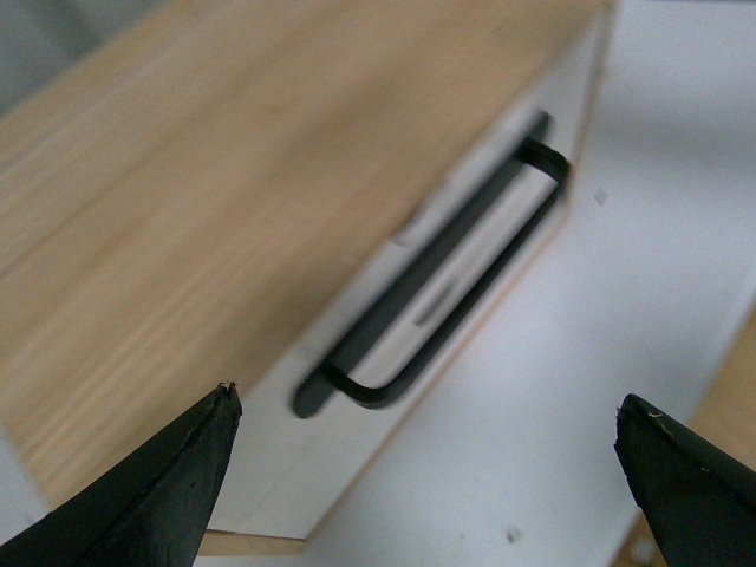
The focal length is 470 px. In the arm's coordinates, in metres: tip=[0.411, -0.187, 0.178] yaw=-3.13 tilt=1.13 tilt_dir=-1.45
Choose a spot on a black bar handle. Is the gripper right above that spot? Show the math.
Black bar handle: at (360, 396)
Going straight down, the gripper lands at: (470, 537)
Offset right in the picture ≈ -0.036 m
Offset up in the picture ≈ 0.035 m
Picture right, in the arm's axes = (cos(yaw), sin(yaw)) = (cos(-3.13), sin(-3.13)) = (-1.000, -0.012)
Picture up, in the arm's axes = (-sin(yaw), cos(yaw)) = (0.012, -1.000)
Move = offset right · picture right + offset up · picture up = -0.036 · (-1.000, -0.012) + 0.035 · (0.012, -1.000) = (0.036, -0.035) m
Target = tip + move = (0.411, -0.187) + (0.036, -0.035) = (0.447, -0.222) m
Distance to move = √(0.036² + (-0.035)²) = 0.050 m
Lined up (within 0.02 m)? 0.050 ≥ 0.02, so no
